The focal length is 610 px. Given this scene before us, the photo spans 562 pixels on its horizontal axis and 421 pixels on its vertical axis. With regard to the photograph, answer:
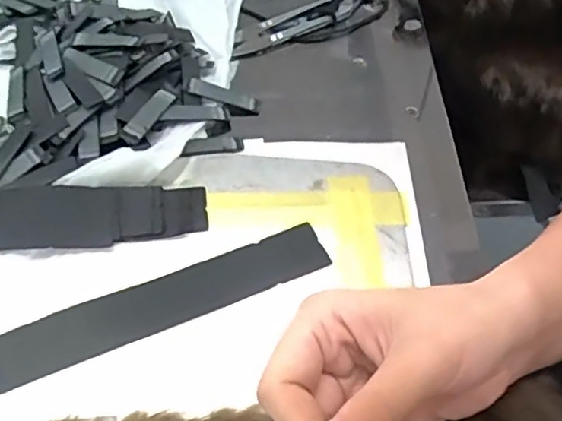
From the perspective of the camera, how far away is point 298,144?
1.235 ft

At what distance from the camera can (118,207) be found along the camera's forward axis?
335mm

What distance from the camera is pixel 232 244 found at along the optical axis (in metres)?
0.335

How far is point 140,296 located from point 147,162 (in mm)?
79

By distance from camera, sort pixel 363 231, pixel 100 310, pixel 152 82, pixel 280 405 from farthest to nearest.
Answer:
pixel 152 82
pixel 363 231
pixel 100 310
pixel 280 405

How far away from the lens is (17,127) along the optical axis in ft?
1.196

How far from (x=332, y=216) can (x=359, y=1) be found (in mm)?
199

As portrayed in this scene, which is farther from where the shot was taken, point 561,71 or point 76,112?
point 561,71

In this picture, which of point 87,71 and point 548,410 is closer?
point 548,410

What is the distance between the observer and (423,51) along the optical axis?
591 millimetres

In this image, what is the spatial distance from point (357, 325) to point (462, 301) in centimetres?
4.2

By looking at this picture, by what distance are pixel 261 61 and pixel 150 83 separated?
86mm

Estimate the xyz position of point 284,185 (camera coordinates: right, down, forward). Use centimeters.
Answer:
(0.1, -1.4, 35.9)

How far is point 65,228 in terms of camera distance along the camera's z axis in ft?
1.063

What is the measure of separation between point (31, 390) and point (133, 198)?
0.375ft

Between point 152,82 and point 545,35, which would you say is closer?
point 152,82

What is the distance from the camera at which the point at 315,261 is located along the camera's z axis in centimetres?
32.9

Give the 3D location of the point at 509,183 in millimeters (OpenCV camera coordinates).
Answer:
(257, -30, 700)

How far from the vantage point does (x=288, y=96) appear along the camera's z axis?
1.334 feet

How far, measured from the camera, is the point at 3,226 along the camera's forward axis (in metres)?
0.317

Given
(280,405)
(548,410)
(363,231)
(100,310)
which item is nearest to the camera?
(280,405)

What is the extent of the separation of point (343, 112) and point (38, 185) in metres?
0.193

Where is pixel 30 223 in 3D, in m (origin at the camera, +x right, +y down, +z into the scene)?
(-0.134, 0.007, 0.320)
